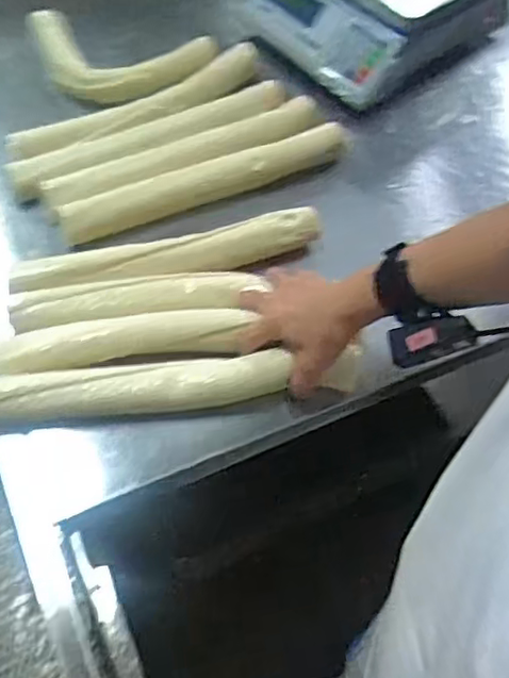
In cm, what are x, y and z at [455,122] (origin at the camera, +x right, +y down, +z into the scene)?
(28.7, -31.0, 96.1)

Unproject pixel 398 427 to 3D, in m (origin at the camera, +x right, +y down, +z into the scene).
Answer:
(0.147, 0.090, 0.688)

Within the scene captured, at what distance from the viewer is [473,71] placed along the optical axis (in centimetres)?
101.7

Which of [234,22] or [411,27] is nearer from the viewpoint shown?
[411,27]

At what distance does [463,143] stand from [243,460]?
1.833ft

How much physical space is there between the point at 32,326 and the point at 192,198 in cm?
36.2

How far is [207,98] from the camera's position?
0.935m

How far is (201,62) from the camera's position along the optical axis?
96.1 centimetres

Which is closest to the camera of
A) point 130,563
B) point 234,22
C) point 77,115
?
point 130,563

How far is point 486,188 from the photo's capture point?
2.963ft

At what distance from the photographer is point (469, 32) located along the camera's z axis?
1.003m

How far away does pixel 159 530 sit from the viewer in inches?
26.73

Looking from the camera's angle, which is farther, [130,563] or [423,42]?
[423,42]

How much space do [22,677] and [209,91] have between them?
755 millimetres

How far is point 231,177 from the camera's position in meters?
0.857

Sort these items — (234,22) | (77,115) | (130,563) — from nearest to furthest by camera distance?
(130,563)
(77,115)
(234,22)

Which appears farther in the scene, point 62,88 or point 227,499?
point 62,88

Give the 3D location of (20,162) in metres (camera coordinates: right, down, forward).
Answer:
(-0.295, -0.223, 0.829)

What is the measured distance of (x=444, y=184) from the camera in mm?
903

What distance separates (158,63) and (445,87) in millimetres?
426

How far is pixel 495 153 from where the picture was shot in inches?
36.55

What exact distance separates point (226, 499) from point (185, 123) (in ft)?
1.648

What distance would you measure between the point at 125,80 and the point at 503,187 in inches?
21.39
